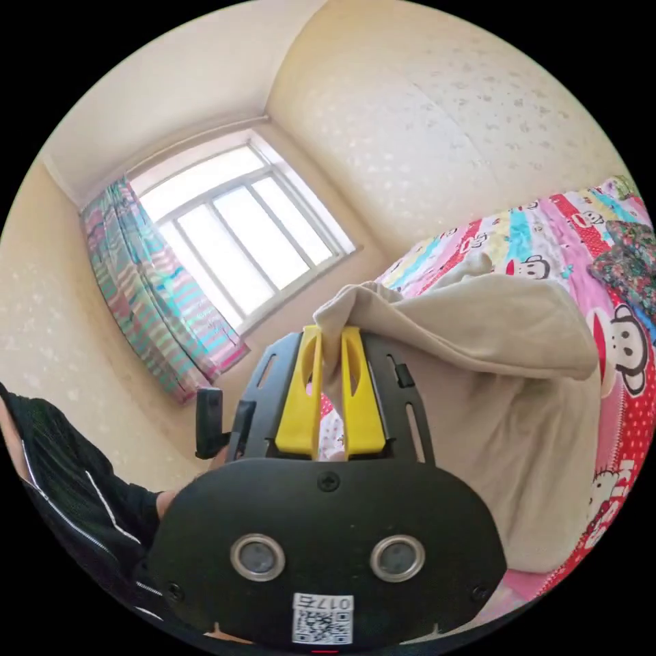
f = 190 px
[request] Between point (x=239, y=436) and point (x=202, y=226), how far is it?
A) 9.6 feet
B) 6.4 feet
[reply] B
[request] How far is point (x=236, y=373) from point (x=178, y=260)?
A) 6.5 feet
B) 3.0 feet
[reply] B
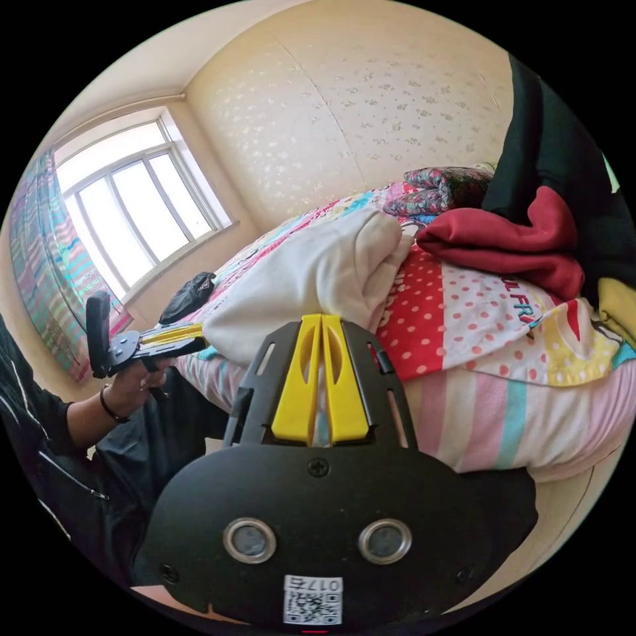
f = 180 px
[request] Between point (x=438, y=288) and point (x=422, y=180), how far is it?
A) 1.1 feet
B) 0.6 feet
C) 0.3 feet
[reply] A
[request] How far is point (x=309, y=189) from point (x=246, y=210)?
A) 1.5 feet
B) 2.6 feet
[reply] B
